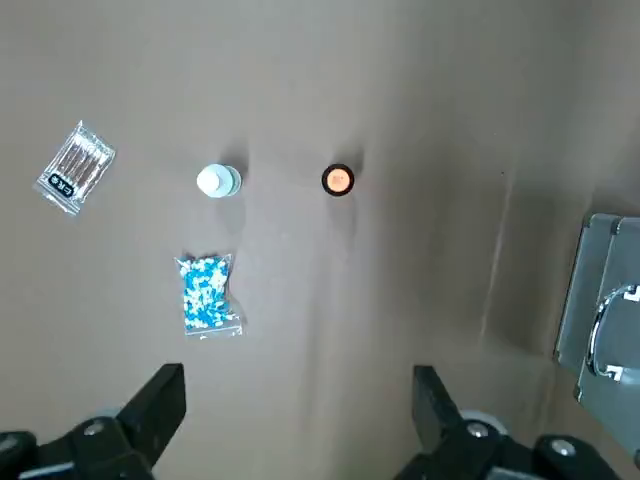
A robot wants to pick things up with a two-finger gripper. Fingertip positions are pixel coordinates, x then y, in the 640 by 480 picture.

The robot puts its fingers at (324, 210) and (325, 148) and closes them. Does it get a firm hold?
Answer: No

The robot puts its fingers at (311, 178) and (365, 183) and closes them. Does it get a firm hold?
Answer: Yes

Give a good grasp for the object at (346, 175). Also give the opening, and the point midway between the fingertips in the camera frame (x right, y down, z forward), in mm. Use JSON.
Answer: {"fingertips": [[336, 157], [339, 203]], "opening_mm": 63, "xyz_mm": [22, -89, 532]}

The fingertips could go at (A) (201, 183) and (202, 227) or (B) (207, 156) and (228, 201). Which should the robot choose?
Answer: B

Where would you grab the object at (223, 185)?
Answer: [[212, 201], [213, 160]]

